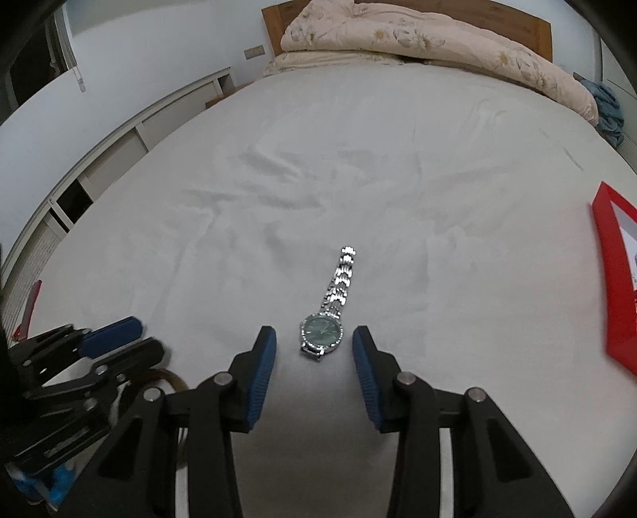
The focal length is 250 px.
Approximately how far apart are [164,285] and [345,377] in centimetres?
16.7

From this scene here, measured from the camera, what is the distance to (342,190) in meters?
0.209

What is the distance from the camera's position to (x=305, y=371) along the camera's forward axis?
0.122m

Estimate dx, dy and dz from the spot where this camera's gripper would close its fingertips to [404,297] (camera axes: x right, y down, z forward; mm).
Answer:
(51, -20, 7)

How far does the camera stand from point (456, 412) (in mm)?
62

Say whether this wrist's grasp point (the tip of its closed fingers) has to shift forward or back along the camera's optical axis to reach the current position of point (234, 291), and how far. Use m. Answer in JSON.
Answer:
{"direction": "forward", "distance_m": 0.036}

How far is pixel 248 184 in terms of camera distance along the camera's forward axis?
251 mm

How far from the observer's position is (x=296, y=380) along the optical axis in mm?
120

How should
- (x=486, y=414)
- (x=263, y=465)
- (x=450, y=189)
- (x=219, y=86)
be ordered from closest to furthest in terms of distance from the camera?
1. (x=486, y=414)
2. (x=263, y=465)
3. (x=450, y=189)
4. (x=219, y=86)

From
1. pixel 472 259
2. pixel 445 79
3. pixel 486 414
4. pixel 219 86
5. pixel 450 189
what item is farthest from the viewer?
pixel 219 86

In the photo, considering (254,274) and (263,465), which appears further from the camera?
(254,274)

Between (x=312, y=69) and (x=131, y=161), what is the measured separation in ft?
3.529

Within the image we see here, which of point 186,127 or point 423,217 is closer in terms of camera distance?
point 423,217

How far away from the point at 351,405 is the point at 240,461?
0.224 feet

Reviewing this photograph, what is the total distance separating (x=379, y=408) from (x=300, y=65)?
1350mm

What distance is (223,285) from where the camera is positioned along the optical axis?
170mm

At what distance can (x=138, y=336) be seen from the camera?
15.1 cm

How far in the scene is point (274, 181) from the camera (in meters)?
0.241

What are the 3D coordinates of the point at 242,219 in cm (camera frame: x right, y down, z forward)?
(-6.6, -4.4, 21.3)

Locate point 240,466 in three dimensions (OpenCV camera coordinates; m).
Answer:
(-0.040, 0.105, 0.094)

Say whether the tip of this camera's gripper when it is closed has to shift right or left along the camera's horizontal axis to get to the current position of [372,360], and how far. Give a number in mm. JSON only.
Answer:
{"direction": "right", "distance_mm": 22}

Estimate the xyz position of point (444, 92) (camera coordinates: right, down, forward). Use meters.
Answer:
(0.295, -0.401, 0.393)

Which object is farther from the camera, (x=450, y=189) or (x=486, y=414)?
(x=450, y=189)

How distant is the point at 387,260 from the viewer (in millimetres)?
155

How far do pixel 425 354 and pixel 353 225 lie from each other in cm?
10.6

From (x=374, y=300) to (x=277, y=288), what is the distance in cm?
6.3

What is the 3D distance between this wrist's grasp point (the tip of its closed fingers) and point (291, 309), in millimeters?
27
